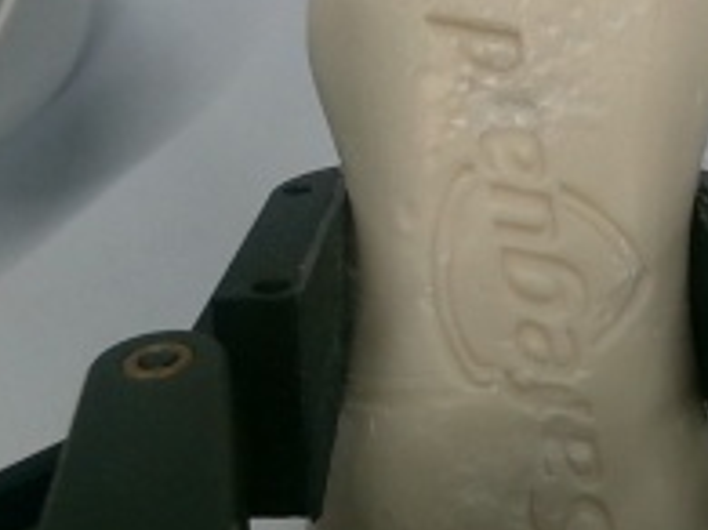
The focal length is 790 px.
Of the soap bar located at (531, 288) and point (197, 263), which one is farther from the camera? Point (197, 263)
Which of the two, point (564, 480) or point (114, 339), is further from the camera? Point (114, 339)
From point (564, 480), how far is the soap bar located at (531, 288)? About 0.8 in
